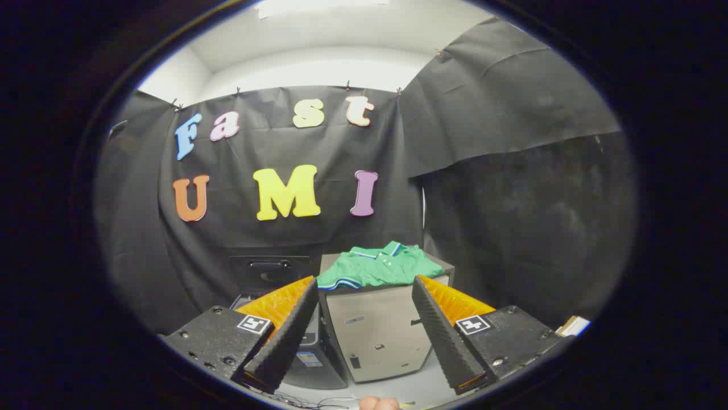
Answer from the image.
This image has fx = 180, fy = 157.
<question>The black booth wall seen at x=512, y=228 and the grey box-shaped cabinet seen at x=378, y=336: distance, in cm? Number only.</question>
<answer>56</answer>
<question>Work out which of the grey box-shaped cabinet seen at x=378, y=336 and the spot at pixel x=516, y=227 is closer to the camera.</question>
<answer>grey box-shaped cabinet seen at x=378, y=336</answer>
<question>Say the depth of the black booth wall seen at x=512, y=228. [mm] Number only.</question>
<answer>481</answer>
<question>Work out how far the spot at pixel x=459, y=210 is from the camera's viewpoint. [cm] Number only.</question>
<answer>74</answer>
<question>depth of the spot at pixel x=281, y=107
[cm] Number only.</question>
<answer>90</answer>
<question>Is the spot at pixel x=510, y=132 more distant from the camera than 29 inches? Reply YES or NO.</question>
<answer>NO</answer>
